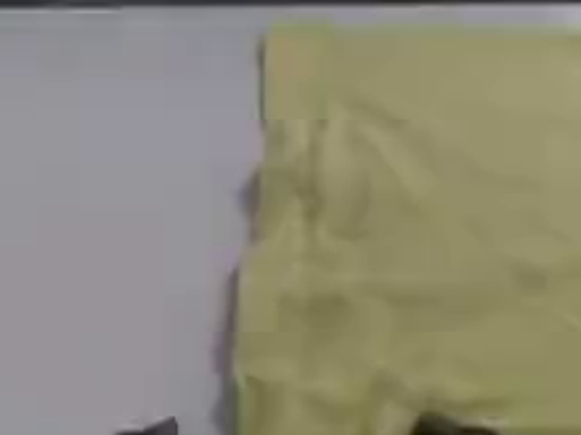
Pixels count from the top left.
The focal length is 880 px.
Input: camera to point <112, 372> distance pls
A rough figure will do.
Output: About 25 centimeters
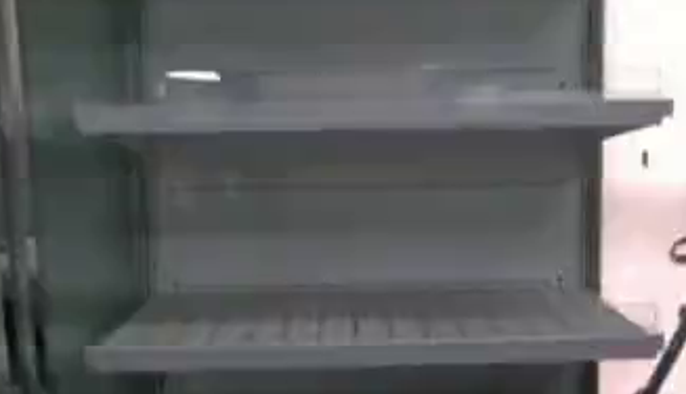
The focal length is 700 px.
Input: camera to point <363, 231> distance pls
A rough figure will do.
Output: About 141 centimeters
